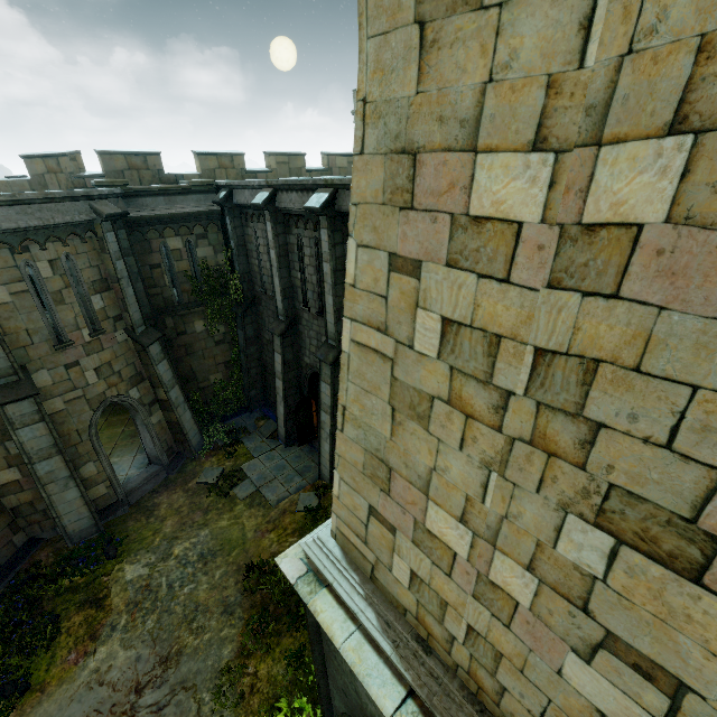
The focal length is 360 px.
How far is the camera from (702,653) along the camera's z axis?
2.01 metres

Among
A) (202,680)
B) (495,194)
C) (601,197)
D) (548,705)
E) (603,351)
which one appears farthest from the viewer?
(202,680)

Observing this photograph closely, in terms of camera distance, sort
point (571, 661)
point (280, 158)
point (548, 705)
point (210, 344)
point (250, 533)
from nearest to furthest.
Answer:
point (571, 661) → point (548, 705) → point (250, 533) → point (210, 344) → point (280, 158)

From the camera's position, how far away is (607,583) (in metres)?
2.32

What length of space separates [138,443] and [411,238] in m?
17.8

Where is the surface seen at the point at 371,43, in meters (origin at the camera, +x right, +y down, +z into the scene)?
(0.09, -2.32, 2.64)

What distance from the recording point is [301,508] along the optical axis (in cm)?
1233

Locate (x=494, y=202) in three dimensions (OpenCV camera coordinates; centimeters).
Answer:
(86, -98, 226)

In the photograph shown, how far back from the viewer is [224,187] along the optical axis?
14.2 m

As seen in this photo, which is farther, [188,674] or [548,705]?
[188,674]

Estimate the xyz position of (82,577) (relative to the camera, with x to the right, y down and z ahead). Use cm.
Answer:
(-823, 653, 1069)

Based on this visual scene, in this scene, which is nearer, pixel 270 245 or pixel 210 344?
pixel 270 245

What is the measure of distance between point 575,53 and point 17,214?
41.5ft

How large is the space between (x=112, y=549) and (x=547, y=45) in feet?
49.0

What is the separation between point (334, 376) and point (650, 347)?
10113mm

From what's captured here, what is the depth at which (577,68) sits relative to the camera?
178cm

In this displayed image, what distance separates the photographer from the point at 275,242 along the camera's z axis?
40.3ft

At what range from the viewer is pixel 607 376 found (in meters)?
2.02

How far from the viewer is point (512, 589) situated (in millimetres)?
2941

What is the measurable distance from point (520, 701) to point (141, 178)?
19.9 meters

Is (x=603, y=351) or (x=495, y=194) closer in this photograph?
(x=603, y=351)

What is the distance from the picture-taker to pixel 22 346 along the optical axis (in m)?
10.2

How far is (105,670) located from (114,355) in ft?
28.9
